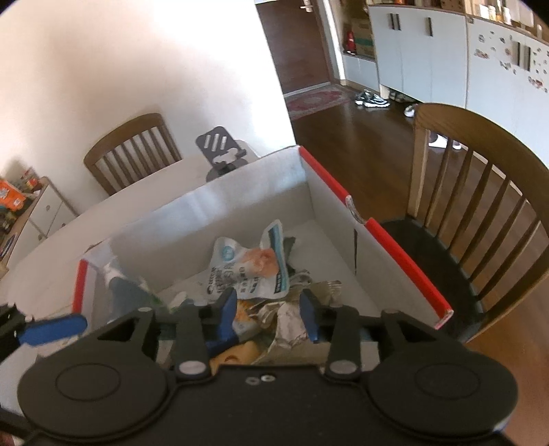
Give me the range from the camera to the dark phone stand near x=223, y=151. -> Approx. 400 mm
Let me know the depth of the crumpled silver foil bag near x=292, y=323. -> Approx. 189 mm
What's the camera depth reading for the spot at x=442, y=258? -> Approx. 543 mm
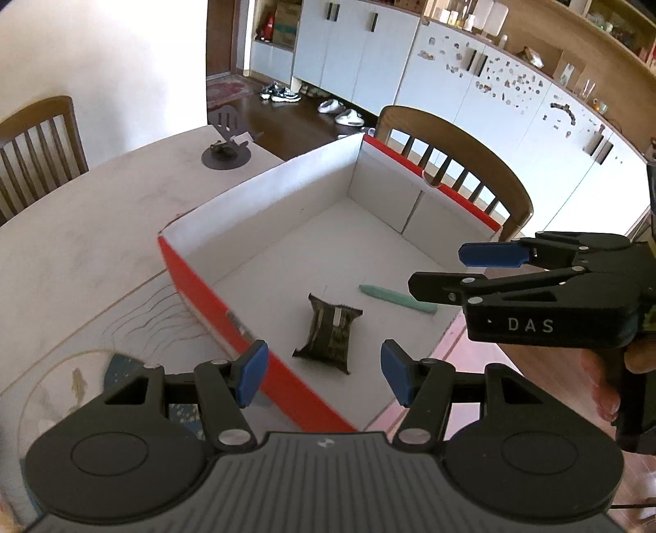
Give me the range from the camera to the box near x=193, y=287. -> Approx. 219 mm
Let me know the depth of the spot at x=492, y=354. -> Approx. 332 mm
What's the camera depth reading for the spot at x=481, y=261? -> Approx. 218 mm
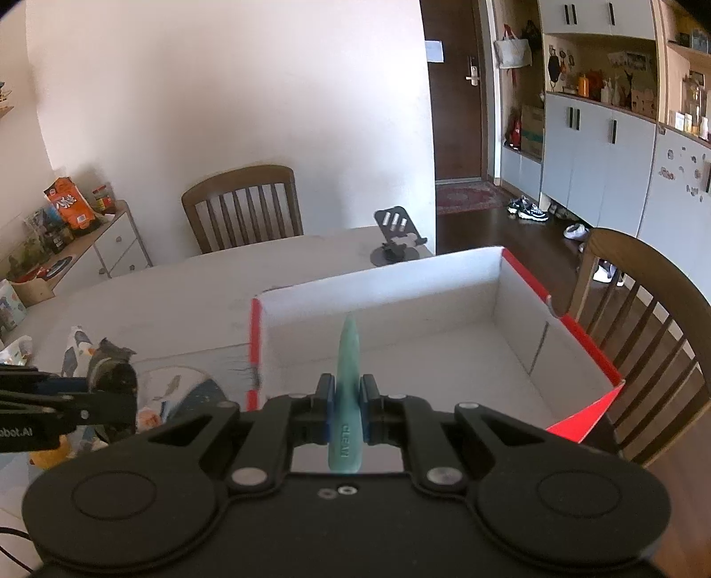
Give me the range from the camera to the packet near x=111, y=378. -> Approx. 149 mm
Let me know the depth of the black phone stand near x=397, y=243. -> Approx. 492 mm
What's the camera depth reading for the spot at x=584, y=233? -> Approx. 1786 mm
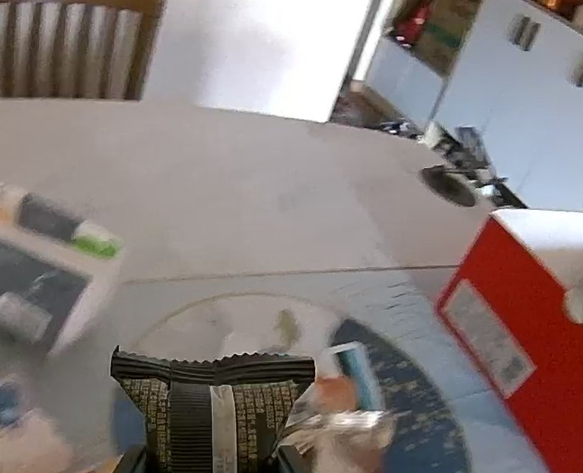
Give me the range from the camera to the table near x=202, y=181. -> Approx. 536 mm
Let me know the depth of the upright dark snack packet near x=213, y=447. -> Approx. 122 mm
What's the camera depth reading for the spot at x=179, y=354? -> Approx. 358 mm
